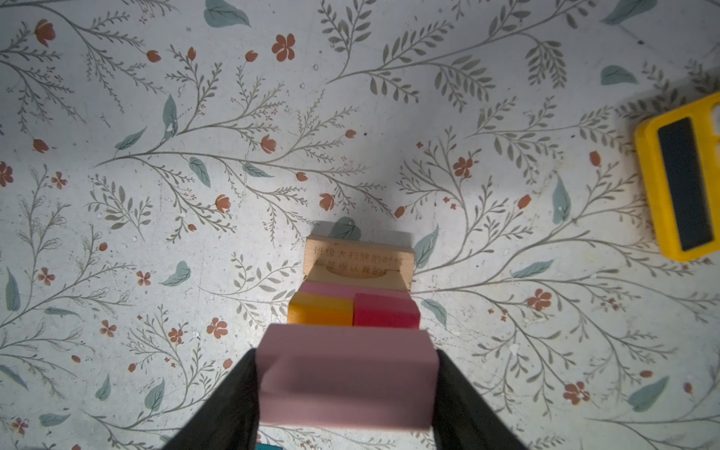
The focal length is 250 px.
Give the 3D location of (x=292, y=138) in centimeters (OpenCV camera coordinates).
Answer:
(-3.9, -5.3, 17.7)

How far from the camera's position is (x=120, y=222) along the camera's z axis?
194mm

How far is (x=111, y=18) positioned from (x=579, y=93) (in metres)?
0.32

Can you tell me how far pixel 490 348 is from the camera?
0.620 ft

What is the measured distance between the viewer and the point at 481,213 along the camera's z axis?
6.93 inches

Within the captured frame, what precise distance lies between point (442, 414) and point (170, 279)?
20.5 centimetres

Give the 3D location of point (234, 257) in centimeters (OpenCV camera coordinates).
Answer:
(-8.6, 2.7, 19.2)

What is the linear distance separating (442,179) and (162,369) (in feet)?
0.86

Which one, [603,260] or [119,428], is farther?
[119,428]

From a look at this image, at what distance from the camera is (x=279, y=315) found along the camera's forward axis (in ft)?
0.64

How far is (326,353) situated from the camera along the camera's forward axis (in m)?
0.08

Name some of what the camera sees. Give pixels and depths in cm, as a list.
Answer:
- orange cube (321, 309): 11.5 cm
- pink slab (347, 378): 8.2 cm
- red cube (385, 311): 11.3 cm

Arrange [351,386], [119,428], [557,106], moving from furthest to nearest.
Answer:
[119,428]
[557,106]
[351,386]

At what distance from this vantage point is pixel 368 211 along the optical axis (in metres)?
0.18

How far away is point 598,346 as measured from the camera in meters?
0.18

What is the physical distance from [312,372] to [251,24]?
0.20 metres

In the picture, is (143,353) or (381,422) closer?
(381,422)

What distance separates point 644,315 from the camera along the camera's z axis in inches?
7.02
